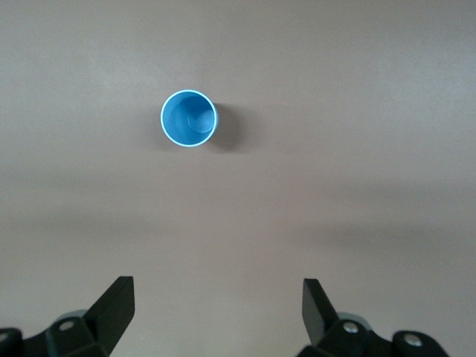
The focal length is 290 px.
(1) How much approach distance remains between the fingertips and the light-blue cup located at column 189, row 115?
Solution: approx. 0.351 metres
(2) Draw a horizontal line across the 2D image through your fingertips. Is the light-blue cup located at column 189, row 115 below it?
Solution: no
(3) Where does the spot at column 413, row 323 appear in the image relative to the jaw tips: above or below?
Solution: below
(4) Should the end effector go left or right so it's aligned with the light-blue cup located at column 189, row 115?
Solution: left
